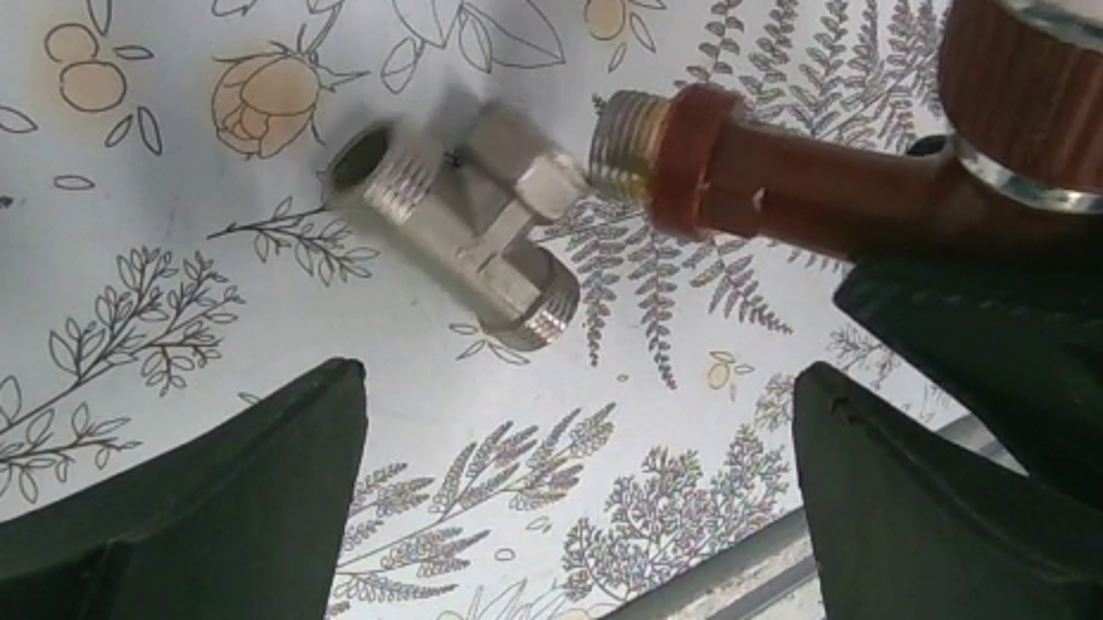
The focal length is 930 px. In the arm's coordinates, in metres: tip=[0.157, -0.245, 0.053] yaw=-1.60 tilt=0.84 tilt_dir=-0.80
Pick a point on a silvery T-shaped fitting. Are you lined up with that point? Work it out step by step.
Silvery T-shaped fitting: pixel (462, 207)
Going straight down, the gripper lands at: (436, 304)
Offset right in the picture ≈ 0.000 m
Offset up in the picture ≈ 0.022 m
Picture right, in the arm's axes = (cos(yaw), sin(yaw)) = (cos(-1.60), sin(-1.60)) = (-0.029, -1.000)
Picture up, in the arm's axes = (-sin(yaw), cos(yaw)) = (1.000, -0.029)
Move = offset right · picture right + offset up · picture up = 0.000 · (-0.029, -1.000) + 0.022 · (1.000, -0.029) = (0.022, -0.001) m
Goal = tip + move = (0.157, -0.245) + (0.022, -0.001) = (0.179, -0.246) m
Length of the move = √(0.022² + (-0.001)²) = 0.022 m
Lined up (within 0.02 m)? 0.022 ≥ 0.02, so no
